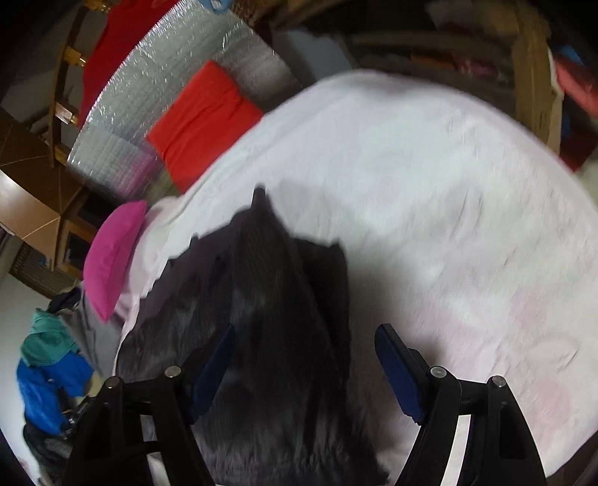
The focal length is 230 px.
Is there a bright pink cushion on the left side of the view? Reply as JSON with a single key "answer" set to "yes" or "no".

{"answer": "yes"}

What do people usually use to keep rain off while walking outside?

An umbrella

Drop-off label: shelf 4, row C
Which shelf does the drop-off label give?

The label gives shelf 4.

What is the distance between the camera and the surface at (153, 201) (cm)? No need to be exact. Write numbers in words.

ninety-three centimetres

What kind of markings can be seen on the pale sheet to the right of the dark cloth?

It has faint pinkish blotches, like a faded print.

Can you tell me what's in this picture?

A gripper's two fingers reach over a bed with a pale sheet and a dark, crumpled cloth, with bright cushions and a shiny silvery sheet beyond.

